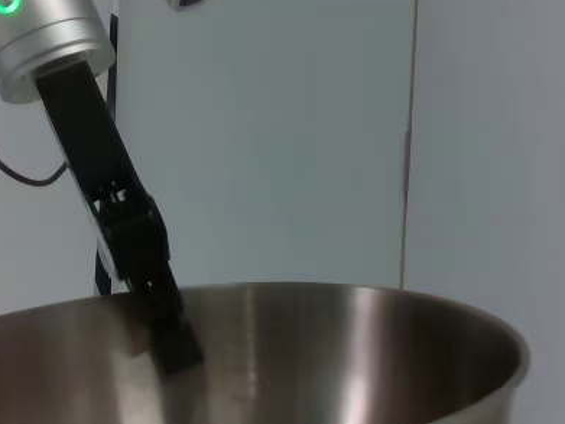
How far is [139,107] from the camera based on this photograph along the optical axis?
917 millimetres

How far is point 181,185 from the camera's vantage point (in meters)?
0.874

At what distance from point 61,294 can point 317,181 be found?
362 millimetres

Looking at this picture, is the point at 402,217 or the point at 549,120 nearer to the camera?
the point at 549,120

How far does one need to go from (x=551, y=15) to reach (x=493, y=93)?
6.4cm

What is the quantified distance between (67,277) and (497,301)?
50.7cm

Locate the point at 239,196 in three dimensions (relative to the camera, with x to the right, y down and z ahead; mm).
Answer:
(-40, -15, 813)

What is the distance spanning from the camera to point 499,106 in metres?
0.618

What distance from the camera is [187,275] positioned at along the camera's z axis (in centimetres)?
87.4

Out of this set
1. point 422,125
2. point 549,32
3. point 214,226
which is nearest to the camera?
point 549,32

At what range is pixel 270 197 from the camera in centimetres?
78.4

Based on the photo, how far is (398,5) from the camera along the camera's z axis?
67.6 cm

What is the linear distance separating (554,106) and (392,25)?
15.1 cm

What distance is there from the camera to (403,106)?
0.677 m

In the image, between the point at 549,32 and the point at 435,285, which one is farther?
the point at 435,285

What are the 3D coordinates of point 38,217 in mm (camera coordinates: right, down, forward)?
(-259, 6, 918)

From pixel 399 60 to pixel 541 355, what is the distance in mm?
239

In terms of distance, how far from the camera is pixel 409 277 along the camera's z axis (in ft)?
2.232

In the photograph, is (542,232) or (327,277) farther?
(327,277)

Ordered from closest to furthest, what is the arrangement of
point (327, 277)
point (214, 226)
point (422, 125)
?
point (422, 125) → point (327, 277) → point (214, 226)

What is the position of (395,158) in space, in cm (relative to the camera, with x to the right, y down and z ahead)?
(8.7, -4.2, 68.5)

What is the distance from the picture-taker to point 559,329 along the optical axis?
1.950 ft

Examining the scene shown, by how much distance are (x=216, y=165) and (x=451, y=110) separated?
267mm
